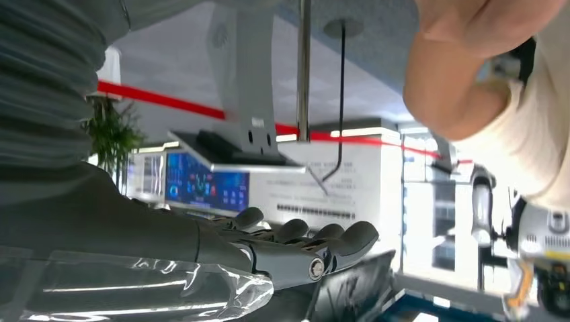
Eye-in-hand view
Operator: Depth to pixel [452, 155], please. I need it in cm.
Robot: 338 centimeters.
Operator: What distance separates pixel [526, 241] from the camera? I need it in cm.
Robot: 151 centimeters.
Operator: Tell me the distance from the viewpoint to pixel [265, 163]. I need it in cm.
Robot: 112 centimeters.
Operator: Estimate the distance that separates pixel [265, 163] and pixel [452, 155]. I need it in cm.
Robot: 305 centimeters.
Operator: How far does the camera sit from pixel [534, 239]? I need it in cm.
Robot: 149 centimeters.
